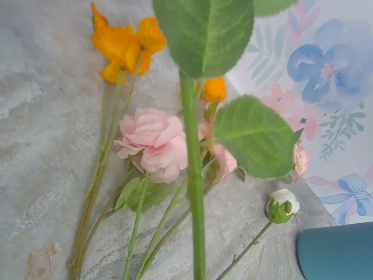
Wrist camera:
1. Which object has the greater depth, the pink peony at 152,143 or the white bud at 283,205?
the white bud
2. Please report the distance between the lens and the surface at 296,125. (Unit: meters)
0.480 meters
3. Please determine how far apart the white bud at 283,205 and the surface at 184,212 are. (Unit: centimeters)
17.7 centimeters
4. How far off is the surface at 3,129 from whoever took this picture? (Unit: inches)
7.7 inches
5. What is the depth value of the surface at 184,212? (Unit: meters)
0.269 meters
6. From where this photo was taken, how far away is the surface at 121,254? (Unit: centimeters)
20.8 centimeters
